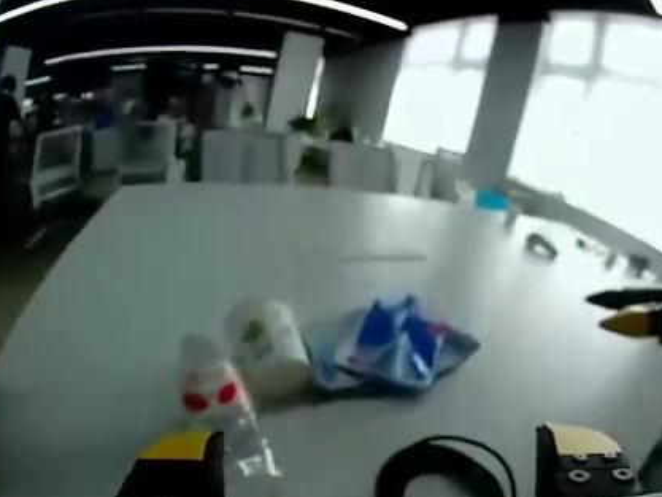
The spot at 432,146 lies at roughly 3.65 m from the camera.
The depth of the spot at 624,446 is 0.23 m.
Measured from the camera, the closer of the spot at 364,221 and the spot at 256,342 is the spot at 256,342.
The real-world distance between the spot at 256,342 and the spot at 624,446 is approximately 0.44 m.
